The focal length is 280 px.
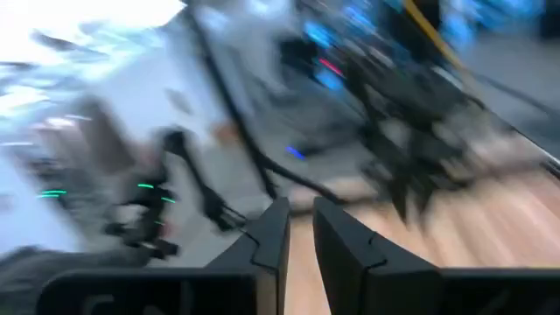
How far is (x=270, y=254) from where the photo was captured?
6.4 centimetres

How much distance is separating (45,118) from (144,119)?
0.887m

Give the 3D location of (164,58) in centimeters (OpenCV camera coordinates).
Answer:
(-135.4, -118.5, 331.9)

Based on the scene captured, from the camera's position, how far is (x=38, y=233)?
2.381 m

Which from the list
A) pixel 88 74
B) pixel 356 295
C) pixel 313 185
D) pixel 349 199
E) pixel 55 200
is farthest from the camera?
pixel 88 74

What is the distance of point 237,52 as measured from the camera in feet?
11.863

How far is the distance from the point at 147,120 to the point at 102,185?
83.7 centimetres

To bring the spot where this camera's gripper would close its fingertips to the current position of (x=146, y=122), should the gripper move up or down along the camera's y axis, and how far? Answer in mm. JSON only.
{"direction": "up", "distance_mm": 432}

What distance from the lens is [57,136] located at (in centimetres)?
279.1

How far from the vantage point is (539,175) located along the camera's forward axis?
26.70 inches

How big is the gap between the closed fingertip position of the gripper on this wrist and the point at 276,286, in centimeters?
5.2

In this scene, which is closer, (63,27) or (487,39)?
(63,27)

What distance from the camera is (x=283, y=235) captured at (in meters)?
0.074

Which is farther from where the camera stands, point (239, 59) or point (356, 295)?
point (239, 59)

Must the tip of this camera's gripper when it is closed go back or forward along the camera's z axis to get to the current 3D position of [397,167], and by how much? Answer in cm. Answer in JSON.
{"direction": "forward", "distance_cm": 37.2}

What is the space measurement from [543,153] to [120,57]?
3.574m

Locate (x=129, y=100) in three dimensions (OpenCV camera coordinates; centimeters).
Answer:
(-166.5, -65.8, 314.8)

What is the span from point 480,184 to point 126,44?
3.531 meters

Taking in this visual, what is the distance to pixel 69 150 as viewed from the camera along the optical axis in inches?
111.58

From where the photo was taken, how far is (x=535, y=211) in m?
0.601

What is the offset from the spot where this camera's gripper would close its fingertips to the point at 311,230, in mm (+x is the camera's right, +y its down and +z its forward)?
(83, 188, 718)

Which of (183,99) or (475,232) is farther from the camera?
(183,99)

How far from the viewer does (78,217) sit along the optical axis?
8.801 feet

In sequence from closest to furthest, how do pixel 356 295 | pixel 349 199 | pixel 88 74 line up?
1. pixel 356 295
2. pixel 349 199
3. pixel 88 74

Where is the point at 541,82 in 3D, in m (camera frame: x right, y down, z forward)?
(2.313, -0.678, 2.494)

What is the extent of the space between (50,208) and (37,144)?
2.181 feet

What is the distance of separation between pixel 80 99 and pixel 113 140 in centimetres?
51.1
